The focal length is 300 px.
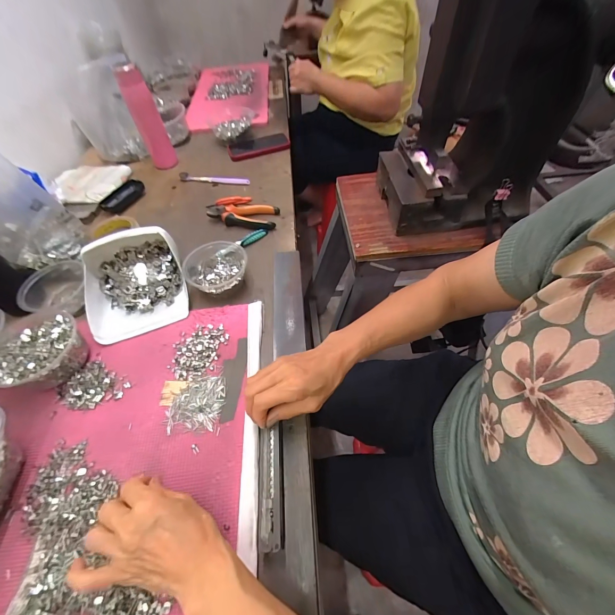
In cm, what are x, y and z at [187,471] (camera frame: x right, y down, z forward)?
(-14.2, 19.3, 35.0)

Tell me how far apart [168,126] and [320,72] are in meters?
0.50

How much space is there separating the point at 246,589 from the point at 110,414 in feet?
0.91

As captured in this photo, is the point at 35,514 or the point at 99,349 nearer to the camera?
the point at 35,514

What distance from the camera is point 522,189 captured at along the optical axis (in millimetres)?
586

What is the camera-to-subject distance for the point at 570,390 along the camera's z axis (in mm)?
219

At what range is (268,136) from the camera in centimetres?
86.6

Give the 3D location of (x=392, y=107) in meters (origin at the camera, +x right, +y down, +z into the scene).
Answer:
(0.263, -0.621, 0.921)

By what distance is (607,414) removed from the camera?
0.20 m

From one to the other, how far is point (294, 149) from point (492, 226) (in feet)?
2.38

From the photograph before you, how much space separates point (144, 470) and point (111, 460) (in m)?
0.05

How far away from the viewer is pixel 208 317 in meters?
0.48

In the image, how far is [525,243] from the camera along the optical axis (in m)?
0.30

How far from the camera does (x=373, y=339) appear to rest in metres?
0.38

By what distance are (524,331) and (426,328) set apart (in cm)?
13.7

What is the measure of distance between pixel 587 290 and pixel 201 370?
427mm

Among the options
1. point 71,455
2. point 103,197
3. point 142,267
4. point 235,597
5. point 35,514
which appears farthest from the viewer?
point 103,197

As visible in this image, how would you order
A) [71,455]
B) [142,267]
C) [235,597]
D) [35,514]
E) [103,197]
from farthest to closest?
[103,197], [142,267], [71,455], [35,514], [235,597]

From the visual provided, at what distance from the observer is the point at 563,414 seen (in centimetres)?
21.9

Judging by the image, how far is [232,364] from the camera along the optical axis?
431 millimetres

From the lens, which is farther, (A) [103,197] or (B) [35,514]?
(A) [103,197]

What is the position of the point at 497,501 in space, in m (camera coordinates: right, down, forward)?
(0.191, 0.195, 0.298)

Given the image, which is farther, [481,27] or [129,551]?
[481,27]
